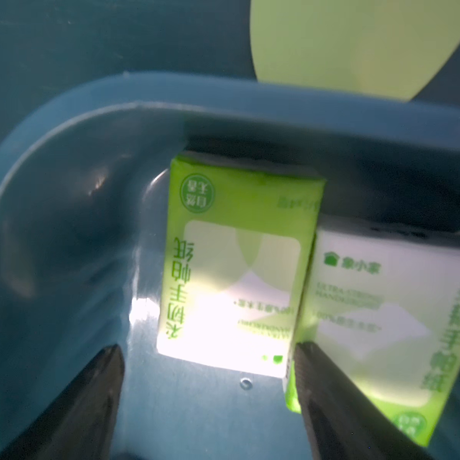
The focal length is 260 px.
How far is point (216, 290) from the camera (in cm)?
9.1
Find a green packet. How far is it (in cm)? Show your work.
Position in the image: (242, 214)
Opposite edges: (165, 251), (305, 275)
Span in pixels = √((305 - 165)² + (275 - 251)²) = 142 px
Real span ≈ 4.8 cm
Depth = focal length · real span / span in pixels = 260 · 4.8 / 142 = 8.8 cm
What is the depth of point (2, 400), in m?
0.07
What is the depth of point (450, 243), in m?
0.08
